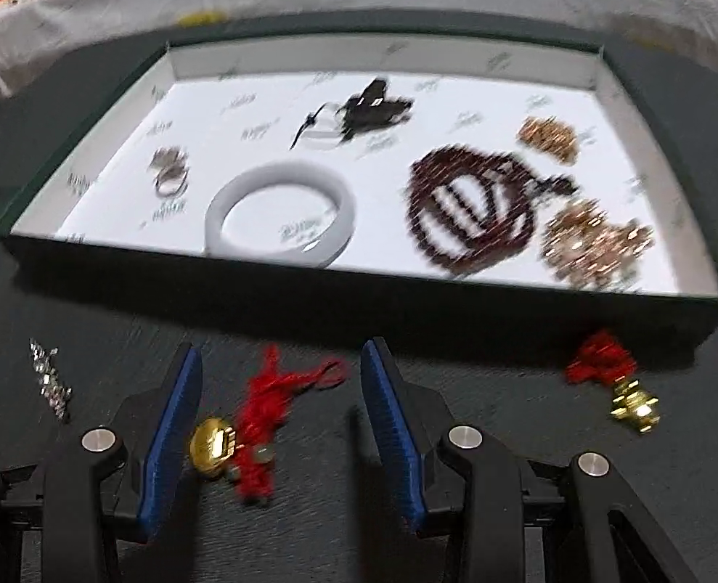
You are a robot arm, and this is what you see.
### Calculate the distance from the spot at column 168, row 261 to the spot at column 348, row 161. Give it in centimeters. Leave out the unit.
11.4

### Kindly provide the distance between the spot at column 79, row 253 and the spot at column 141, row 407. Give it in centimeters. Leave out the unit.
10.4

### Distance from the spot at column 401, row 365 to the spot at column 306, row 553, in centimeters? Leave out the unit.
7.2

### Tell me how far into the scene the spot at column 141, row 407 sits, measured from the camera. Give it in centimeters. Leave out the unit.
8.6

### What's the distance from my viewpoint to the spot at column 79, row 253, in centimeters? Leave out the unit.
15.5

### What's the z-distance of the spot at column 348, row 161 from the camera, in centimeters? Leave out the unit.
22.4

